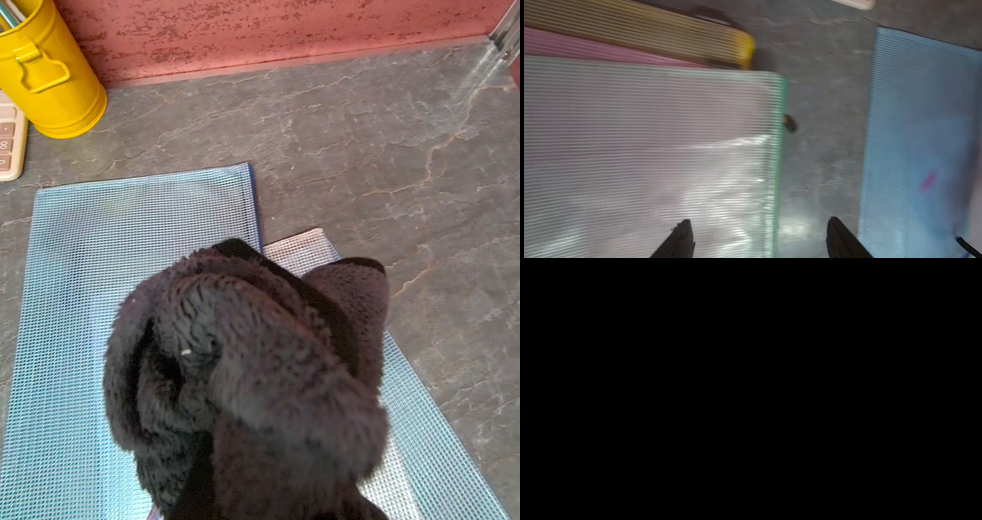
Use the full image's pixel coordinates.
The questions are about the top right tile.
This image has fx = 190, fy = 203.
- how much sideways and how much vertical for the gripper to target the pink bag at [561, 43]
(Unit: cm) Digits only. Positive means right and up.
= [-16.6, 6.8]
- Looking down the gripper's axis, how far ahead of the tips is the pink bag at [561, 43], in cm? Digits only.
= 10.7
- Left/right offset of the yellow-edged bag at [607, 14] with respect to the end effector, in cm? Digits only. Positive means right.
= -13.5
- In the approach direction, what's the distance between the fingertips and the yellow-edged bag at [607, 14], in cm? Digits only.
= 12.7
